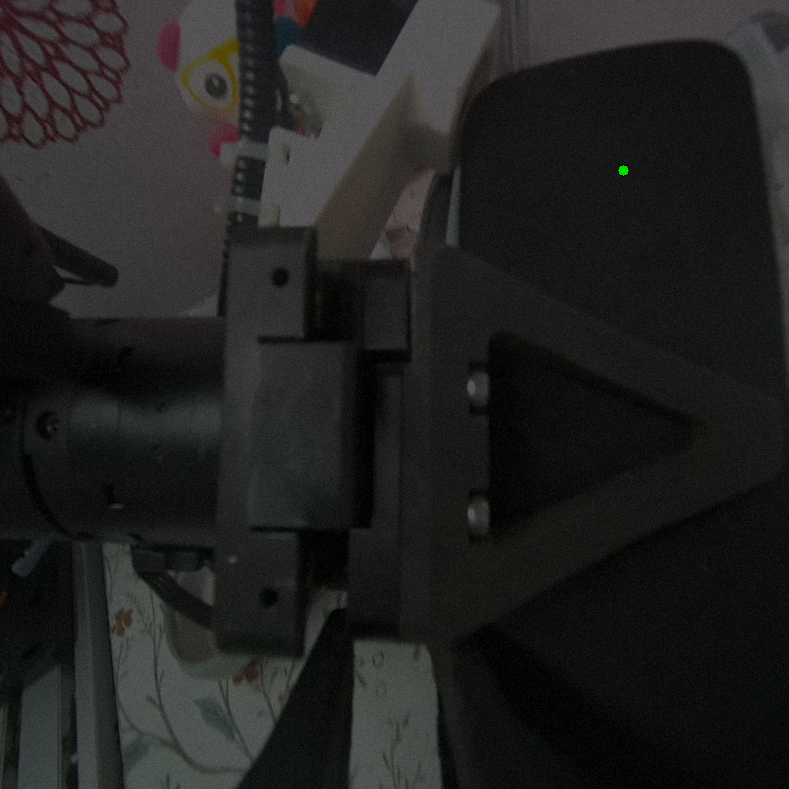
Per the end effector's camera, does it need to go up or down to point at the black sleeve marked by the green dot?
Up.
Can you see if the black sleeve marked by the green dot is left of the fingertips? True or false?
False.
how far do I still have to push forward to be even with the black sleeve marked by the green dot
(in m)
~0.061 metres.
